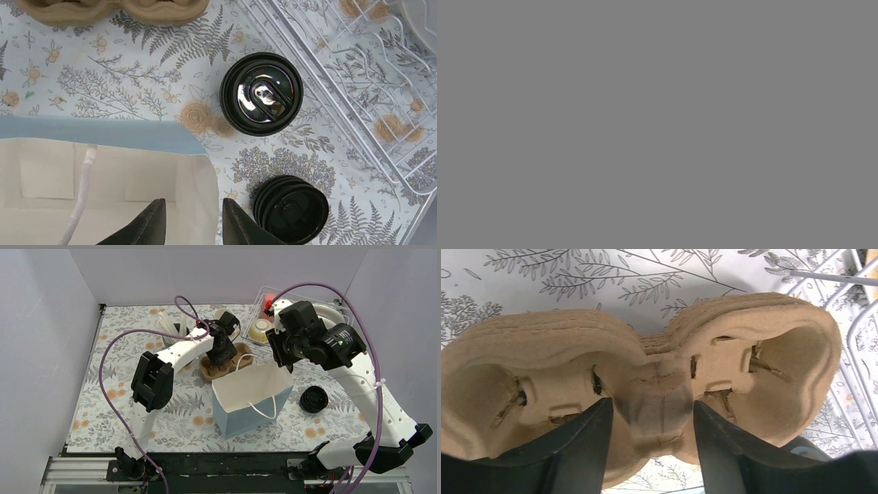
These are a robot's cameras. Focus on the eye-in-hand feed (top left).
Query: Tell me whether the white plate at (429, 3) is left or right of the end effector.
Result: Right.
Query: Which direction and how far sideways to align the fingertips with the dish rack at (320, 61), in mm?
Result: 171 mm to the right.
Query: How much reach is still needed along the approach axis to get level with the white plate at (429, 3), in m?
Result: About 0.279 m.
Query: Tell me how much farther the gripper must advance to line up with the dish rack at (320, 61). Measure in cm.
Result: About 31.6 cm.
